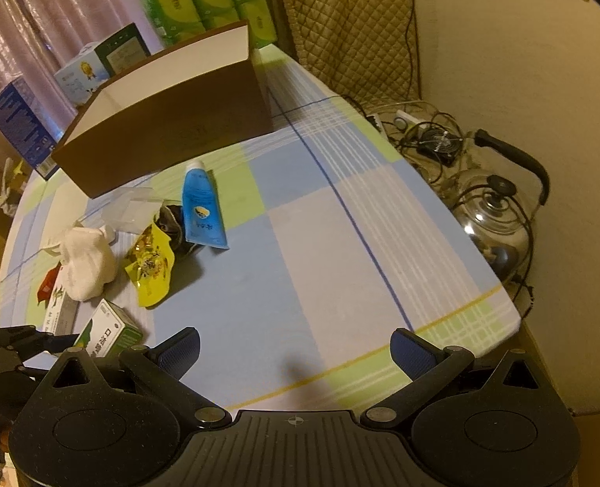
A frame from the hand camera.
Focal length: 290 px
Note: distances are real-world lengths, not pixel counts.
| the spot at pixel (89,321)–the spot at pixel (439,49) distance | 1002 mm. |
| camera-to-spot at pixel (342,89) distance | 793 mm. |
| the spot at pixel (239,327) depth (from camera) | 244 mm. |
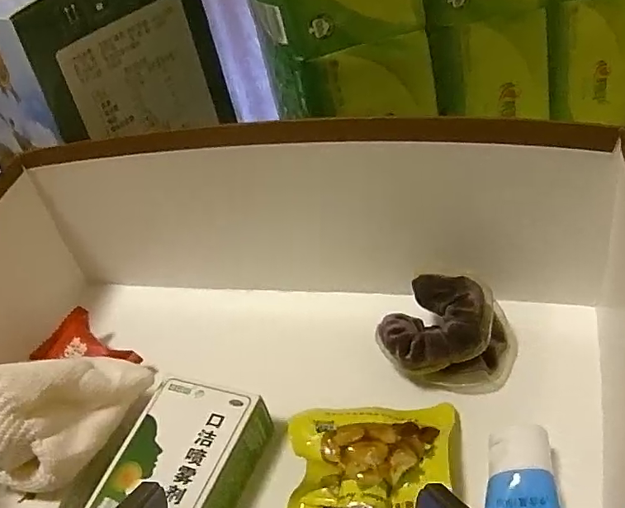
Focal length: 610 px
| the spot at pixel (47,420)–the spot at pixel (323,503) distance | 130 mm. |
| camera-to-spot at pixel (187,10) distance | 382 mm. |
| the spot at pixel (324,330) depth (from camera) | 347 mm. |
